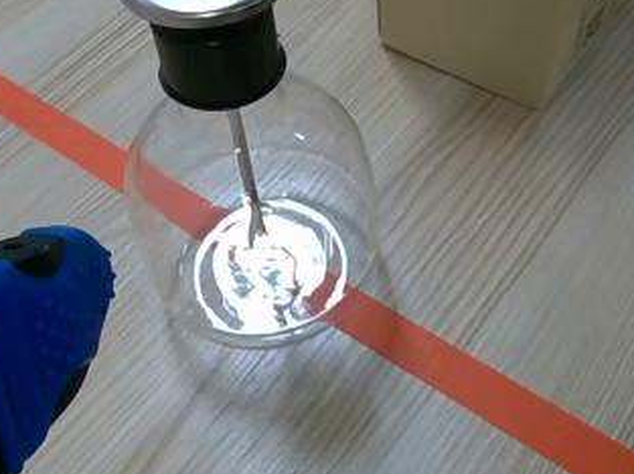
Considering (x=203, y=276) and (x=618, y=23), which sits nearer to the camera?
(x=203, y=276)

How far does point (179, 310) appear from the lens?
1.012 feet

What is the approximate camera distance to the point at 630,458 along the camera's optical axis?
0.283 m

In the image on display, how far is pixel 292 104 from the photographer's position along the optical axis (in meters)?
0.263

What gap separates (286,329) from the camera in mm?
310

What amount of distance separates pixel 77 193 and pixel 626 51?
11.20 inches

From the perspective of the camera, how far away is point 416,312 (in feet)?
1.075

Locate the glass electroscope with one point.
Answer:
[242,191]

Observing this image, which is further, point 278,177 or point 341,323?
point 341,323

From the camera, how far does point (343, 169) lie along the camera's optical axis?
0.282 meters

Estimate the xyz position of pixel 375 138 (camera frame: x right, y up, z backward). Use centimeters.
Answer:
(2.9, 4.8, -38.6)

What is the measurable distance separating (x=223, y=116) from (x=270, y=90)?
17 millimetres

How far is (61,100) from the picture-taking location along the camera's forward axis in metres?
0.420

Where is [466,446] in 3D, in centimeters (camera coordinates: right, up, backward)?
(5.6, -7.8, -29.3)

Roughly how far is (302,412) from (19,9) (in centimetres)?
30.5

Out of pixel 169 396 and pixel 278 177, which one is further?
pixel 169 396

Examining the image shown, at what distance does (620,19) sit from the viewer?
0.418m

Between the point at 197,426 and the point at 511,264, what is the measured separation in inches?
5.71
